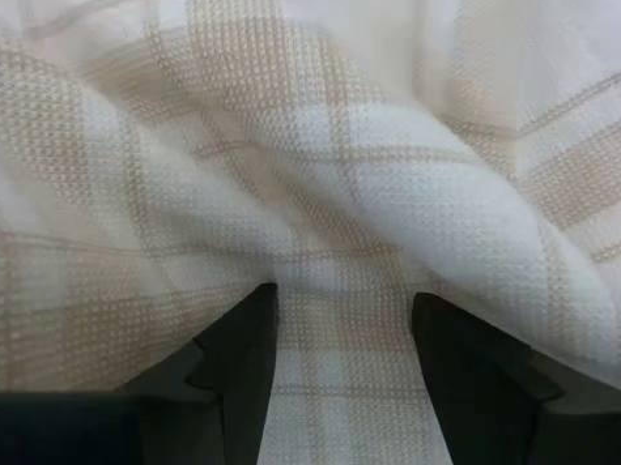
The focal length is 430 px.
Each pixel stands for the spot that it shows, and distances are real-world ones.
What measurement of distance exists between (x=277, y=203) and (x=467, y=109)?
0.176ft

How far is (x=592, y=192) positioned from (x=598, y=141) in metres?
0.013

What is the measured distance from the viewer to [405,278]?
0.345ft

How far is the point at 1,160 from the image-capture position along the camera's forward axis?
7.9 centimetres

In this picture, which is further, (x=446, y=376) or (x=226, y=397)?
(x=446, y=376)

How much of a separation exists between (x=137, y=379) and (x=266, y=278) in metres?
0.048

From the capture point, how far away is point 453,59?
10.7 centimetres

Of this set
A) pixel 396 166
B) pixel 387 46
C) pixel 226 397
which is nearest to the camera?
pixel 226 397

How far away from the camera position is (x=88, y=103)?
0.088 m

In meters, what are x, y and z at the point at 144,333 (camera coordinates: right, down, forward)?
(-0.035, 0.021, 0.088)

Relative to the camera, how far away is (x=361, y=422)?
0.109 metres

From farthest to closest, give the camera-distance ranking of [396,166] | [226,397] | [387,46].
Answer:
[387,46] > [396,166] > [226,397]

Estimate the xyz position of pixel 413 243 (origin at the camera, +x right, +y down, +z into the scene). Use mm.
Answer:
(21, 2, 87)

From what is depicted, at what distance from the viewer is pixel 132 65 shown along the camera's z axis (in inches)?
3.71

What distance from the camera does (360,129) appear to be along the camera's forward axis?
8.5 cm

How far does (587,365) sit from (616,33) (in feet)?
0.285

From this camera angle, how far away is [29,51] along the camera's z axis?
0.280 ft

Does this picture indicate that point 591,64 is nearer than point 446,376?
No

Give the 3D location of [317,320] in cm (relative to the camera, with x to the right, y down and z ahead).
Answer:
(0.2, 2.3, 10.8)

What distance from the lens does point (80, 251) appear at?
81mm

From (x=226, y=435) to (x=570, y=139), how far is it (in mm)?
107

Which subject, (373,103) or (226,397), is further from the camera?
(373,103)
